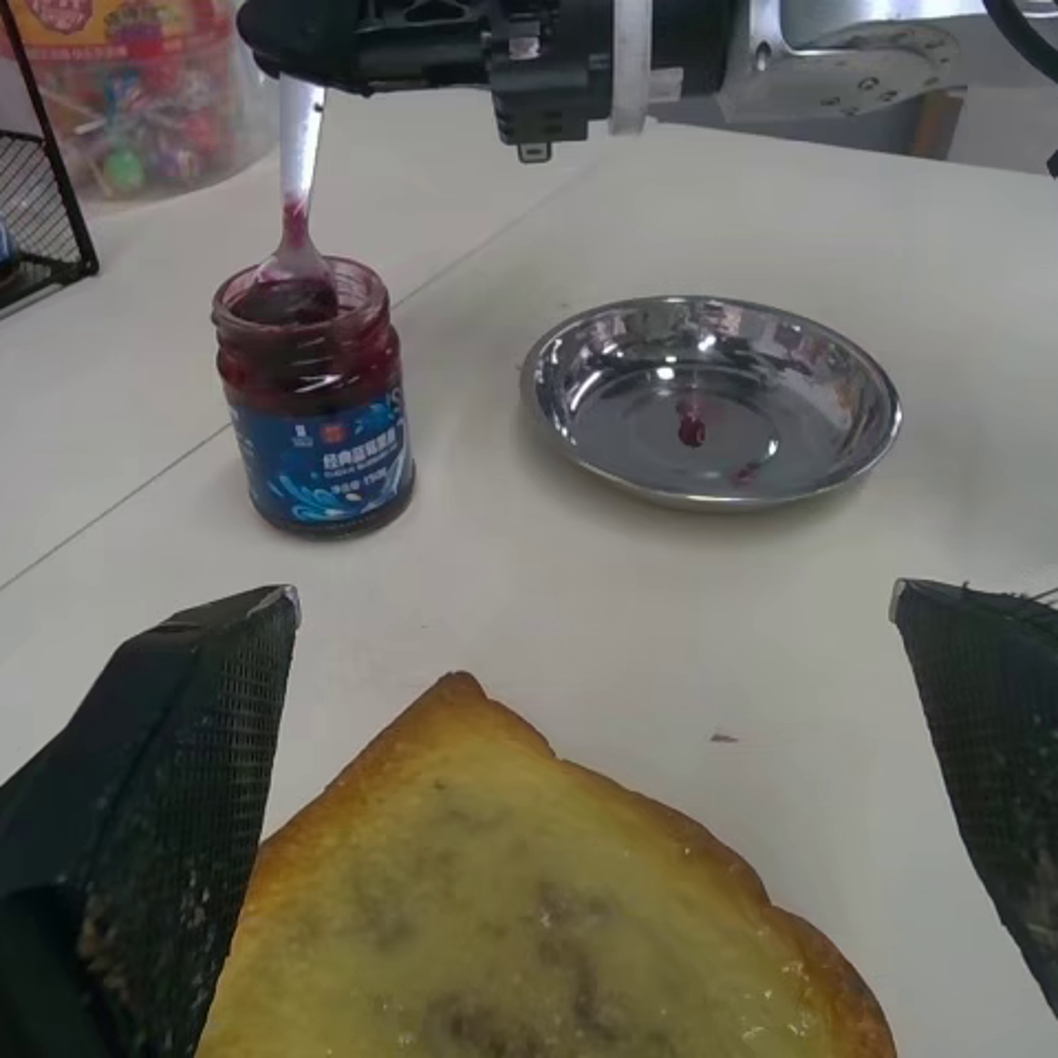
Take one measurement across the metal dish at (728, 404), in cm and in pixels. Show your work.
Actual size ≈ 13.9 cm
Endpoints: (522, 389), (900, 418)
Size in pixels = √((900 − 522)² + (418 − 389)²) = 379 px
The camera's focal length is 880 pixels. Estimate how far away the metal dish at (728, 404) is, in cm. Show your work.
Distance = focal length × actual size ÷ size in pixels = 880 × 13.9 ÷ 379 = 32.3 cm
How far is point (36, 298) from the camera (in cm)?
44.9
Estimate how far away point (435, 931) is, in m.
0.181
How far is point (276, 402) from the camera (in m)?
0.263
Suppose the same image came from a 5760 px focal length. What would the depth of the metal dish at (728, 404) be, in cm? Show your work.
Distance = focal length × actual size ÷ size in pixels = 5760 × 13.9 ÷ 379 = 211.3 cm
